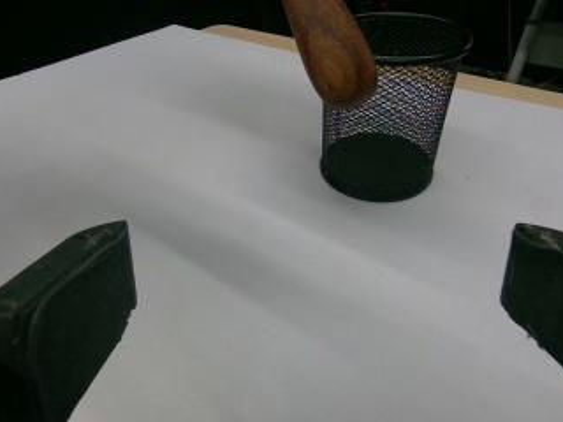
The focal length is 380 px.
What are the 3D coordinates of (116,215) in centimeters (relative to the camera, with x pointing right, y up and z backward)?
(-11.2, -0.3, -26.0)

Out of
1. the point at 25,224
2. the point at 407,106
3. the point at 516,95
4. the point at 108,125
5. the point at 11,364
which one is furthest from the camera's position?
the point at 516,95

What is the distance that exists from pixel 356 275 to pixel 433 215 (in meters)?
0.074

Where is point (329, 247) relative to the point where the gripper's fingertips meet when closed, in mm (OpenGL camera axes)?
(20, -15, -117)

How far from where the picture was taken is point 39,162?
12.33 inches

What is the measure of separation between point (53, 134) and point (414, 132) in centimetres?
31.3

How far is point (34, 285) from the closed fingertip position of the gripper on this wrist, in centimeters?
7.2

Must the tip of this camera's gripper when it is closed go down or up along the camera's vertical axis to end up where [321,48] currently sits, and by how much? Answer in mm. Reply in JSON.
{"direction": "up", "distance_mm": 73}

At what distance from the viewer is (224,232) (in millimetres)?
243

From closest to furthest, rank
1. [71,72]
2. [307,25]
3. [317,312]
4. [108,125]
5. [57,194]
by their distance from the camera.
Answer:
1. [307,25]
2. [317,312]
3. [57,194]
4. [108,125]
5. [71,72]

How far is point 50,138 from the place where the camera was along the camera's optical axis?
0.344m

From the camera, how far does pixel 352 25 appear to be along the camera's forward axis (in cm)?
15.7

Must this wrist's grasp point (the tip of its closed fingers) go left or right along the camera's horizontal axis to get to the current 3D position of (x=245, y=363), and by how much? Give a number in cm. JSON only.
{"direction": "left", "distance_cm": 2.6}

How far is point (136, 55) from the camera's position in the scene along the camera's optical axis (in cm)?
49.6

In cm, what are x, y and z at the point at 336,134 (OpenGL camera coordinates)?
(3.6, 4.9, -24.7)

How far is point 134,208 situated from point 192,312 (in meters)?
0.102

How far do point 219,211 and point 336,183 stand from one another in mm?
84

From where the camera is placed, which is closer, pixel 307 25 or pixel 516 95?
pixel 307 25

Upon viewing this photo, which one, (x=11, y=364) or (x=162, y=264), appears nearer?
(x=11, y=364)

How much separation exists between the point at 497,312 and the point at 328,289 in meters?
0.085

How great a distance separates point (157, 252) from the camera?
0.232 m

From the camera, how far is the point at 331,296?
0.665ft

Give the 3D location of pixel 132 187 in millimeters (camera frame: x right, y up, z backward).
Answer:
(-110, 18, -283)

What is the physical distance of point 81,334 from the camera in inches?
2.52

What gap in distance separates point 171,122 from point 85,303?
1.040ft

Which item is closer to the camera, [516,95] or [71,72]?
[516,95]

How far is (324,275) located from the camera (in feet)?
0.701
